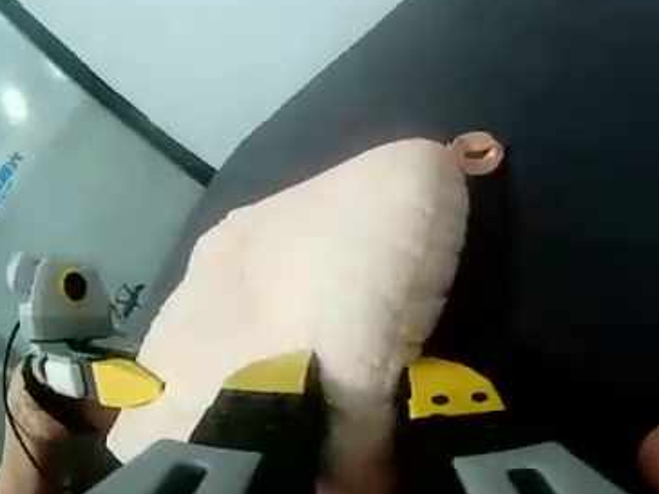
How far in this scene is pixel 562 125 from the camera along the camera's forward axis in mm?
134

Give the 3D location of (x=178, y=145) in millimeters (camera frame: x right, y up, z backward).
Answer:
(-471, 294, -1080)

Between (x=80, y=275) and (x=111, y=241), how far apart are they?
78.7 cm

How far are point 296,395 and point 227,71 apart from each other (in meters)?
0.85

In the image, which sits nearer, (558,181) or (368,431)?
(368,431)

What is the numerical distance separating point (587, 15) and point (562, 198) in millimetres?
119

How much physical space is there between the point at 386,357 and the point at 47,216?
107.1 centimetres

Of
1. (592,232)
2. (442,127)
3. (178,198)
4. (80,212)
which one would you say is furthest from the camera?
(178,198)

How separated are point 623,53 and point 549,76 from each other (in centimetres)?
4.4

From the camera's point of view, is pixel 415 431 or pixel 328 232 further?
pixel 328 232

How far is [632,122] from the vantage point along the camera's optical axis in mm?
102

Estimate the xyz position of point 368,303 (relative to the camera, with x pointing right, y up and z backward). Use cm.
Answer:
(1.1, -1.7, -11.1)

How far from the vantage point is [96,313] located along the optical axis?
0.900 feet

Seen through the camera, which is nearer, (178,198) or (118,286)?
(118,286)

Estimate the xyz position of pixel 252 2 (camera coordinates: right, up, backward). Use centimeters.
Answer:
(-16.0, 45.7, -61.1)

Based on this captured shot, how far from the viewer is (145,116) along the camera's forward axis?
1022 mm

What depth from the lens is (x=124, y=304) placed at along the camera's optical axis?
93.8cm

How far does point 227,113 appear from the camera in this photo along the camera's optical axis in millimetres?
909

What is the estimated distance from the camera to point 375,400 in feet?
0.33

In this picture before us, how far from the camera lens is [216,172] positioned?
1138mm

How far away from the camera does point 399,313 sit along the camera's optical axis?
110 millimetres

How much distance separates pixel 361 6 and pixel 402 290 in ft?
2.03

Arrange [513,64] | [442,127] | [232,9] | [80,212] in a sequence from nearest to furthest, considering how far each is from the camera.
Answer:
1. [513,64]
2. [442,127]
3. [232,9]
4. [80,212]
